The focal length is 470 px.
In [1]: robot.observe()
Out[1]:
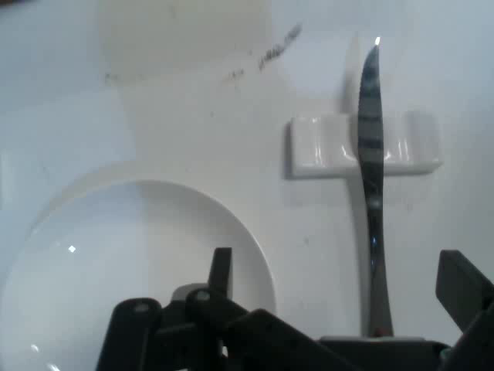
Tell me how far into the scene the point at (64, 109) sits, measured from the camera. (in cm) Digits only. 35.2
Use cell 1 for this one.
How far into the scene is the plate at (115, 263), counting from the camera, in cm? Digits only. 32.6
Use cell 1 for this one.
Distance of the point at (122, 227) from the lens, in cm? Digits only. 32.7
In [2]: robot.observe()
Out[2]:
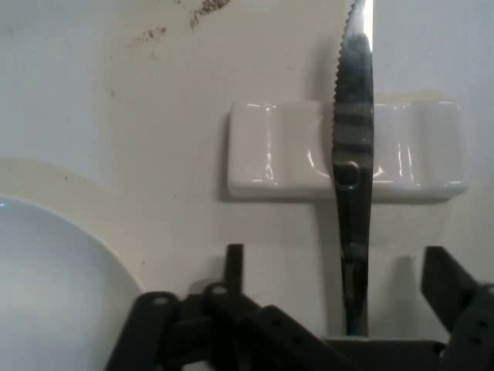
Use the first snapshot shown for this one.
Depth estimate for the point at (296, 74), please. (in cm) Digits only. 35.2
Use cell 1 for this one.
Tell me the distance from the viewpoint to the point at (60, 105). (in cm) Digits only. 35.3
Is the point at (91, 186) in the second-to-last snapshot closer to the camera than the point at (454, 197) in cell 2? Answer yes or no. no
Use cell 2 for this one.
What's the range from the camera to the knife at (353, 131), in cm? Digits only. 20.1
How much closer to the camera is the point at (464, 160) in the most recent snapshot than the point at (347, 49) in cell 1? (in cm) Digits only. 15.4
